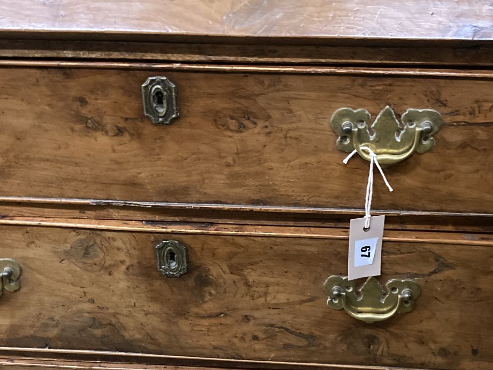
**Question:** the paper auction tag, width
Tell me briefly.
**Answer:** Around 1.2 inches across.

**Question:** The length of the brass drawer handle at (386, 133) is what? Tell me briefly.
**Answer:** close to 3.7 inches

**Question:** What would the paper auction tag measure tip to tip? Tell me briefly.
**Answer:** Roughly 2.3 inches at its longest.

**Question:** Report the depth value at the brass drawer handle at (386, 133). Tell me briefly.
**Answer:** It's roughly 32.5 inches from the lens.

